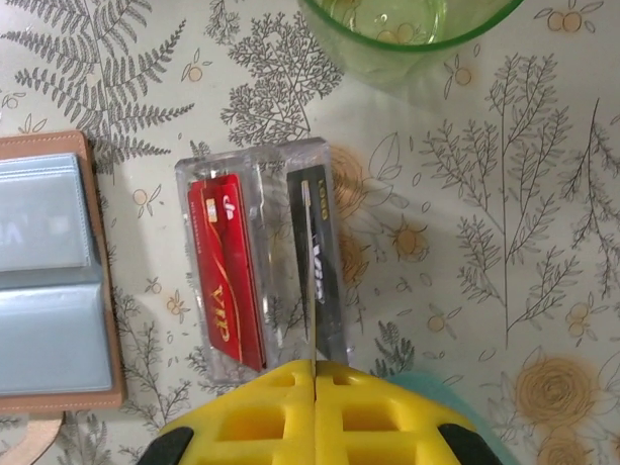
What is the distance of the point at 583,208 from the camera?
20.7 centimetres

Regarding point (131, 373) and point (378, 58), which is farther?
point (131, 373)

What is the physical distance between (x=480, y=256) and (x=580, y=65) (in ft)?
0.358

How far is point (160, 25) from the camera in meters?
0.206

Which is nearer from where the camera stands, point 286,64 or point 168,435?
point 168,435

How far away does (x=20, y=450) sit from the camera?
0.223 metres

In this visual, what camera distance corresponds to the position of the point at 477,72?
20.1cm

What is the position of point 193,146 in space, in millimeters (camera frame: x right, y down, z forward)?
(-63, -47, 214)

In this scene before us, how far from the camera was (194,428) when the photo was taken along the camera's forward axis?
62 mm

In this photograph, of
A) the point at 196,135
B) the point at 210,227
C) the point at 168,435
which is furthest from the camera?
the point at 196,135

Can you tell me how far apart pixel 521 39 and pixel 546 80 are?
2.4 centimetres

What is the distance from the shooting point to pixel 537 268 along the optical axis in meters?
0.212

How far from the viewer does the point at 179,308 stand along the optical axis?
0.226 meters

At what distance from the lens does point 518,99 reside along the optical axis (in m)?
0.202

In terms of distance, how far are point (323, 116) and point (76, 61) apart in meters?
0.138

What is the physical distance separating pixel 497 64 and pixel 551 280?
0.118 m

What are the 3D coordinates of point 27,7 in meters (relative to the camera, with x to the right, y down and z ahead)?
(-0.152, -0.121, 0.209)

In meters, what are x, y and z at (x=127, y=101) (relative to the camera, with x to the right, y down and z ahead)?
(-0.099, -0.071, 0.213)

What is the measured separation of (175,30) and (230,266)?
130 millimetres

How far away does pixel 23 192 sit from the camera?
211mm

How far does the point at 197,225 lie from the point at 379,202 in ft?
0.315

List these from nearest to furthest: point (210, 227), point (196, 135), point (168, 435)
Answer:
point (168, 435), point (210, 227), point (196, 135)

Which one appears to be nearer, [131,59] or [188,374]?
[131,59]
